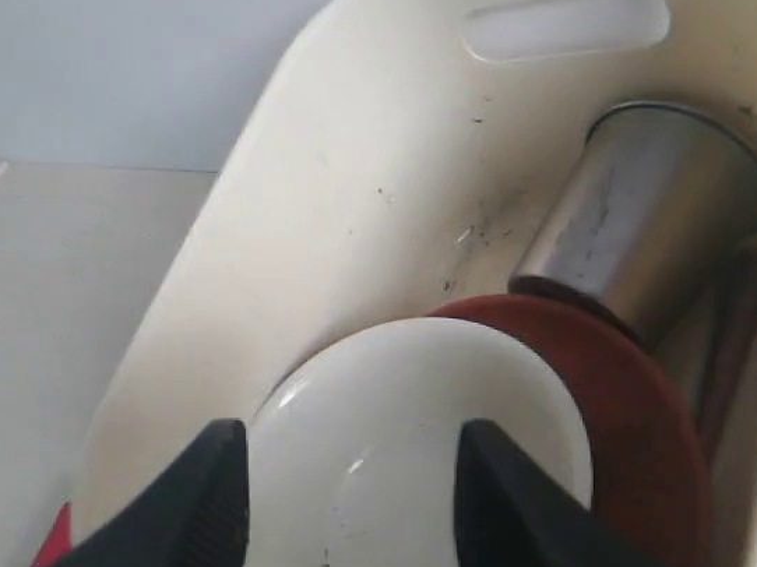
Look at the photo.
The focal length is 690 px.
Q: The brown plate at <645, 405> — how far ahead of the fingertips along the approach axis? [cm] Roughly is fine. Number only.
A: 9
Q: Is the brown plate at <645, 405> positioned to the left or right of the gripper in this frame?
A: right
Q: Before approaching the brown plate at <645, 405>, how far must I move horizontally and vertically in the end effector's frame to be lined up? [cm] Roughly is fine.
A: right: 10, then down: 4
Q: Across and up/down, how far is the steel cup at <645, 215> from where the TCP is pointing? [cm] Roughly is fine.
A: right: 11, then up: 1
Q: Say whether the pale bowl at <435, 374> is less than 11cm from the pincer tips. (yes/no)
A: no
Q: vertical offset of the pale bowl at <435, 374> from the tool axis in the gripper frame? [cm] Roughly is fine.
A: down: 5
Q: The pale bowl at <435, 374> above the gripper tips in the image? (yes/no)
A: yes
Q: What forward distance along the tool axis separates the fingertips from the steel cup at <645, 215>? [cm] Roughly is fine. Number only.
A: 15
